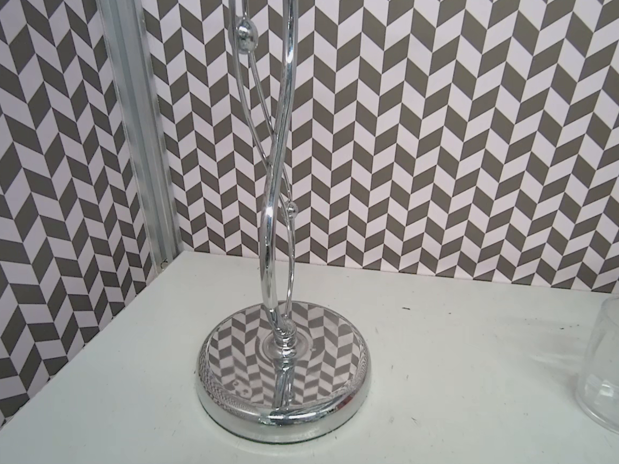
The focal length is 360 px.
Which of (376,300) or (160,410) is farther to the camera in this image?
(376,300)

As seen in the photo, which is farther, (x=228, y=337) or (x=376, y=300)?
(x=376, y=300)

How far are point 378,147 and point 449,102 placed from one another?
8.9 cm

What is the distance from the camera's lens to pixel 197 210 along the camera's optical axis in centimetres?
52.8

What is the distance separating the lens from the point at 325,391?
0.951ft

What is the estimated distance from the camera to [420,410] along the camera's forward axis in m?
0.30

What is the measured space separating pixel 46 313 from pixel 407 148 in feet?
1.44

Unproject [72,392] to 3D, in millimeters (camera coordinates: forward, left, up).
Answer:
(293, 208, -132)

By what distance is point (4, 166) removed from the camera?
30.2 cm

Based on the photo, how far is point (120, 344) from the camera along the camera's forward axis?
1.131 feet

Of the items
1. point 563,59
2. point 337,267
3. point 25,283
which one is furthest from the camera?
point 337,267

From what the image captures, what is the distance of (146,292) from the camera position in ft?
1.39

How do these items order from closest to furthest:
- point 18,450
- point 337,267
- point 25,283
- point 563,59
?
point 18,450, point 25,283, point 563,59, point 337,267

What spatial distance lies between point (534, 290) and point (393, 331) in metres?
0.22

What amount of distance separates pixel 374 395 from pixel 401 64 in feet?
1.10

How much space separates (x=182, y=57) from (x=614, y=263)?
0.59m

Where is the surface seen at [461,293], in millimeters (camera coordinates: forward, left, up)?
(472, -197, -77)

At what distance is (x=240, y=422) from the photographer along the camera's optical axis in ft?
0.89

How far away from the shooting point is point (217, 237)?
1.779ft

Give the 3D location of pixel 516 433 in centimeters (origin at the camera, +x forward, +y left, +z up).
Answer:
(28.5, -16.7, -15.3)

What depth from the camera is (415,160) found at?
0.46 meters

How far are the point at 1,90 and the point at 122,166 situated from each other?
6.58 inches

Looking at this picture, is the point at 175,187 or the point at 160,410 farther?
the point at 175,187
